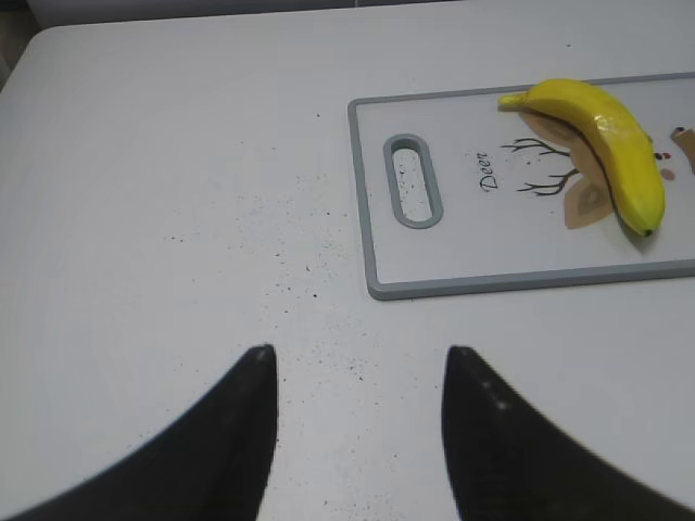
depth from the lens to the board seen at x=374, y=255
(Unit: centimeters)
40.6 centimeters
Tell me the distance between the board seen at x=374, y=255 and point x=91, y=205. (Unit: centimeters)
24.4 centimeters
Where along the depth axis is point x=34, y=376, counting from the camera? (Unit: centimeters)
35.9 centimeters
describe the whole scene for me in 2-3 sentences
A white cutting board with a grey rim, a handle slot and a deer drawing lies on a white surface speckled with small dark marks. A yellow banana rests on the board, toward the right. Two dark gripper fingers reach in from the bottom of the view.
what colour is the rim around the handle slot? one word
Grey
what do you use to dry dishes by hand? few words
a dish towel
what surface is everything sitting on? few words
a white, speckled tabletop
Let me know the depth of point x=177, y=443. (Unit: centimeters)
7.8 centimeters
